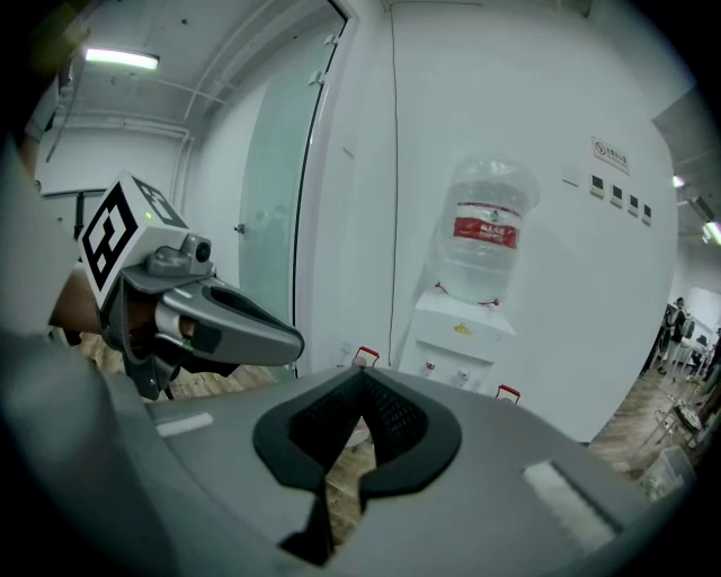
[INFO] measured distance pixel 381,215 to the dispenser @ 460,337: 57.9 cm.
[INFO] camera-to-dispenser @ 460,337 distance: 41.5 cm.
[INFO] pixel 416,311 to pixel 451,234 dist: 24.5 cm.
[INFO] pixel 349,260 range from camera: 84.1 cm.
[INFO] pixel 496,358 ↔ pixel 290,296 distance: 77.0 cm.
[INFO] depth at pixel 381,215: 72.6 cm.
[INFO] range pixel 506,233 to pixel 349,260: 65.3 cm.
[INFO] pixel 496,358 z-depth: 37.5 cm.
